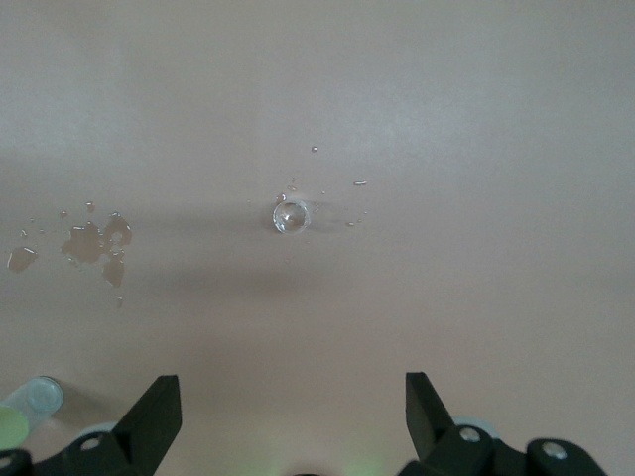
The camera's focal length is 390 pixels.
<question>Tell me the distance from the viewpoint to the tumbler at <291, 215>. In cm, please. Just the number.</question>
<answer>61.6</answer>
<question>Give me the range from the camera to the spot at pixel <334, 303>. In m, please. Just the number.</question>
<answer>0.643</answer>
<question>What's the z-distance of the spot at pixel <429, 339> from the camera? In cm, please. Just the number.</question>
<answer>65.3</answer>
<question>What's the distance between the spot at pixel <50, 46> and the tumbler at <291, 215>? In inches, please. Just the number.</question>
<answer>17.4</answer>
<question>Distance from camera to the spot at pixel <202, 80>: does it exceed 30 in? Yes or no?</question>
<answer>no</answer>
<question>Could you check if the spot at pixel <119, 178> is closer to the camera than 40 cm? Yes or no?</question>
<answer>no</answer>
